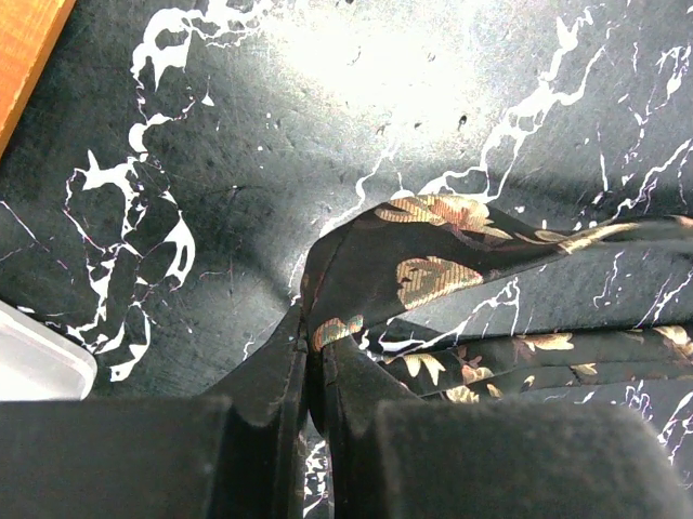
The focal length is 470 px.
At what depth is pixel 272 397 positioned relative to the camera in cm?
7.9

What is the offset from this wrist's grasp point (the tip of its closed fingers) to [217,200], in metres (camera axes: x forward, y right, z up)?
(0.030, -0.040, 0.042)

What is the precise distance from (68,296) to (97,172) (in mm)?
52

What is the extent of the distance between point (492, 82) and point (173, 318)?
0.160m

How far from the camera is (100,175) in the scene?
0.166m

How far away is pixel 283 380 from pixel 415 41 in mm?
141

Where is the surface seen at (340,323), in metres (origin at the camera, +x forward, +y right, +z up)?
(0.126, -0.002, -0.017)

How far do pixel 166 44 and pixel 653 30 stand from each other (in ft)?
0.625

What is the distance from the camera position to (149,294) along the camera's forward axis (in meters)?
0.186

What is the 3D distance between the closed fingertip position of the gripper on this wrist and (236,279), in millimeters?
57

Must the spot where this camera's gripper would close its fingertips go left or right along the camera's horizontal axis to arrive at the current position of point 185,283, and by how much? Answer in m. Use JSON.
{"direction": "left", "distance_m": 0.055}

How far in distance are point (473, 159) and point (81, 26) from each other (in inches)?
5.98

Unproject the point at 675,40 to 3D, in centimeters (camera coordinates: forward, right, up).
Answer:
(19.8, 13.5, 9.0)

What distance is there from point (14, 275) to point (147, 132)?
7.6cm

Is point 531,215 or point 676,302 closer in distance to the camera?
point 531,215

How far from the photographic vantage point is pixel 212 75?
0.163m

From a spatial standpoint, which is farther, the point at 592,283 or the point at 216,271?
the point at 592,283

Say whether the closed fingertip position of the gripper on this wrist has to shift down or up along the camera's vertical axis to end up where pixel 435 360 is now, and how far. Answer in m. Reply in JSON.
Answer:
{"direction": "down", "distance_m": 0.027}

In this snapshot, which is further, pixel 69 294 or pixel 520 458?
pixel 69 294

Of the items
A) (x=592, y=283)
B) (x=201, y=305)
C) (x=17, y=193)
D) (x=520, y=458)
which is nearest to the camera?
(x=520, y=458)

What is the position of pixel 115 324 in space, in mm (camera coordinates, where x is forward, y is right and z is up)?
(187, -95, -27)

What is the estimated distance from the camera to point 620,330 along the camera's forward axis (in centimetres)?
24.5

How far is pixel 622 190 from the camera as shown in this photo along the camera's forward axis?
0.218 m

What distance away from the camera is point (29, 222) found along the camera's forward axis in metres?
0.166

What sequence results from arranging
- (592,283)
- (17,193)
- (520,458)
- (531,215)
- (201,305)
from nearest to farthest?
(520,458) < (17,193) < (201,305) < (531,215) < (592,283)

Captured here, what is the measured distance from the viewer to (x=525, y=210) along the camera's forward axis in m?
0.211

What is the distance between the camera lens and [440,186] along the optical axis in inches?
7.80
